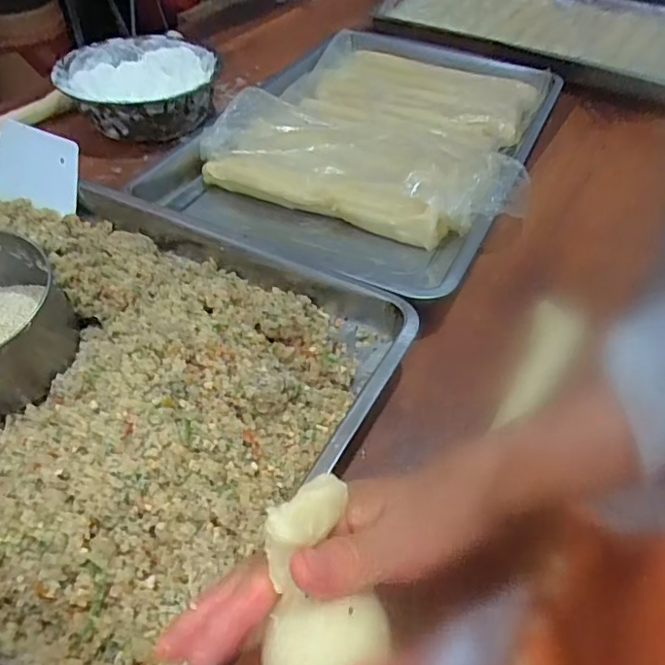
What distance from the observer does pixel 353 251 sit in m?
0.60

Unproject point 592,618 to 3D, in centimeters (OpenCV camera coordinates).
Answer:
(17.2, 19.0, 35.9)

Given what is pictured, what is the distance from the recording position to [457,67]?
89.5cm

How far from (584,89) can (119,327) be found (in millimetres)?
793

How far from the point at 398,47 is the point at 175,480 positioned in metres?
0.83

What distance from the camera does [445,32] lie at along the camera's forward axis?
38.47 inches

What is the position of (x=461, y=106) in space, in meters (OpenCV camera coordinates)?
(0.191, -0.334, 0.801)

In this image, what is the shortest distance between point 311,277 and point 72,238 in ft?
0.82

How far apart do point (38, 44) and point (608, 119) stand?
158.9 centimetres

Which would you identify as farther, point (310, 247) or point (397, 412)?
point (310, 247)

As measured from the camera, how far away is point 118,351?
1.405ft

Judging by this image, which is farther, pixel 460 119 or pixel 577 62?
pixel 577 62

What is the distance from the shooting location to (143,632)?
0.34 m

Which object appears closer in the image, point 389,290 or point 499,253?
point 389,290

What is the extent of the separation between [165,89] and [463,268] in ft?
1.96

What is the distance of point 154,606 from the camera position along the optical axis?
0.34 metres

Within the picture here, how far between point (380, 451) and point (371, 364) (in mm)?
78

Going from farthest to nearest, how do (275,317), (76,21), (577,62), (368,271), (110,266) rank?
(76,21) → (577,62) → (368,271) → (110,266) → (275,317)

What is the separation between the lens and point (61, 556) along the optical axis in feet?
1.09

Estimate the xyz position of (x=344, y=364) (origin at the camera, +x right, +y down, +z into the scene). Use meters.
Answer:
(0.010, 0.027, 0.463)

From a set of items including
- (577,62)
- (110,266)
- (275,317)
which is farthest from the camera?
(577,62)

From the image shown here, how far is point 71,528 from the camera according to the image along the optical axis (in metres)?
0.34

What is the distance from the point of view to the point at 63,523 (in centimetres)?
34.5
